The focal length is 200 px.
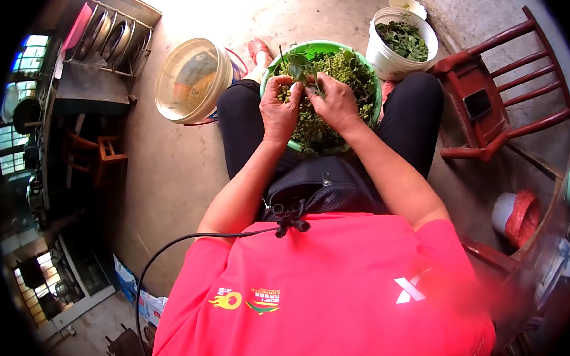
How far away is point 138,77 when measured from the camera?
39.45 inches

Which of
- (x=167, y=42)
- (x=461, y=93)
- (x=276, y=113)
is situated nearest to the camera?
(x=276, y=113)

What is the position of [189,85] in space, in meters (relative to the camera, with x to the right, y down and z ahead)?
(-0.422, -0.401, 0.723)

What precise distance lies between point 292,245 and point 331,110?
229 millimetres

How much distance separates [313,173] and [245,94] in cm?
26.9

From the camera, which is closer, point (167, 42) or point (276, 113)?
point (276, 113)

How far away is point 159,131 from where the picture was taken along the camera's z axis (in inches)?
38.32

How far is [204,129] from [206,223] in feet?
2.419

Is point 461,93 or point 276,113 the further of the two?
point 461,93

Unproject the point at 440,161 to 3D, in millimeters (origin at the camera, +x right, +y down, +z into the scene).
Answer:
(706, -79, 698)

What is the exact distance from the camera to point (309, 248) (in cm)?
22.3

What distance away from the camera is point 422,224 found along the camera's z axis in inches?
10.23

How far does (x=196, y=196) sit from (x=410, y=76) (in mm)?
1036

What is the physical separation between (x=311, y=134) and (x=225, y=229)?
0.294 meters

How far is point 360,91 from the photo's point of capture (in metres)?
0.448

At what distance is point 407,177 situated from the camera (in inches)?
11.11

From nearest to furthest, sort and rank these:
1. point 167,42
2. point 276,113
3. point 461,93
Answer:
point 276,113 < point 461,93 < point 167,42

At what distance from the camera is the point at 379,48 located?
0.498m

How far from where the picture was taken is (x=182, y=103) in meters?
0.701

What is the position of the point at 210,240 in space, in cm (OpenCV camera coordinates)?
(-12.0, 9.9, 28.9)

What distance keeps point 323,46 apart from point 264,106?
0.310 m

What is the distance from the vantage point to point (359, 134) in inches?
12.39
